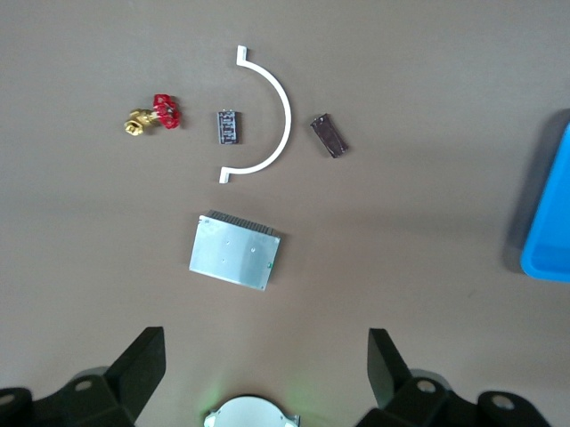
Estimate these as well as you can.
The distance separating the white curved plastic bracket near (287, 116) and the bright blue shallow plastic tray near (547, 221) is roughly 44.4 cm.
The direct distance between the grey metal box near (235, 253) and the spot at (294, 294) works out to 13.7 cm.
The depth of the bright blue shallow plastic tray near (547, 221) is 54.4 cm.
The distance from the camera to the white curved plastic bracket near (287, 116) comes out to 49.6 cm.
